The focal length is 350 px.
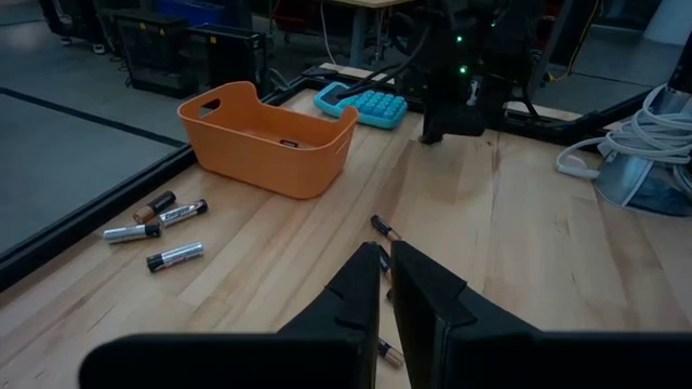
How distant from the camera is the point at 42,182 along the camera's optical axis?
1.73m

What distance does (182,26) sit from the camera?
2368 mm

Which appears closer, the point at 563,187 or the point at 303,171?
the point at 303,171

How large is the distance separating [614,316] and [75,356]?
1.501 ft

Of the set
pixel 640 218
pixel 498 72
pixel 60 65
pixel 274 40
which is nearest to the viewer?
pixel 640 218

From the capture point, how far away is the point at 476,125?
1.504 feet

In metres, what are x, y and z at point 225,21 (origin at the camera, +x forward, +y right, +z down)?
(2.762, -0.976, -1.403)

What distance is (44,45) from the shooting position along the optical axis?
3.34m

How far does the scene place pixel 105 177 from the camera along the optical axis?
5.875ft

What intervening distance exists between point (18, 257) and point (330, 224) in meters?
0.28

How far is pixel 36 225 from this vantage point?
1.49 meters

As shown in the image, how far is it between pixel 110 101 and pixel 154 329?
9.399 ft

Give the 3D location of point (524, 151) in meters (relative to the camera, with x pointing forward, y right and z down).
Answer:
(0.574, 0.291, -0.075)

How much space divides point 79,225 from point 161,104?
8.356ft

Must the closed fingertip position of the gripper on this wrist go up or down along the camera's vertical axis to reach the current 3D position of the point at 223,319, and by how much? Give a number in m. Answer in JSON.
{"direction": "down", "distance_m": 0.083}

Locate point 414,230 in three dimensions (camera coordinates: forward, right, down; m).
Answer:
(0.398, 0.075, 0.038)

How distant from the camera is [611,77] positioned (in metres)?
3.61

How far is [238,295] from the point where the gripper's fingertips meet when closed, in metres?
0.24

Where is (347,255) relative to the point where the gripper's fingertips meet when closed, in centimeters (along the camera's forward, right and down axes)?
(25.0, -1.1, 4.1)

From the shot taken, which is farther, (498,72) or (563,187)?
(498,72)

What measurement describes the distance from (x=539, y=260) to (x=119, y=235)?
434mm

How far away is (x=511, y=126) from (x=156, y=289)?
59.3 centimetres

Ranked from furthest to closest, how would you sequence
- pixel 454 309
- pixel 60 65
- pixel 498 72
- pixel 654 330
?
pixel 60 65 → pixel 498 72 → pixel 654 330 → pixel 454 309

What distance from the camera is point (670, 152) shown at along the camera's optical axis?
424 mm

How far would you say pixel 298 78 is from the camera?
0.70 metres

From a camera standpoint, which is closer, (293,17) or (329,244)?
(329,244)

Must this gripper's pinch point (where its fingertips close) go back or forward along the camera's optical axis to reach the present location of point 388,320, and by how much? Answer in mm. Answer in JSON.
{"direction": "forward", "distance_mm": 193}
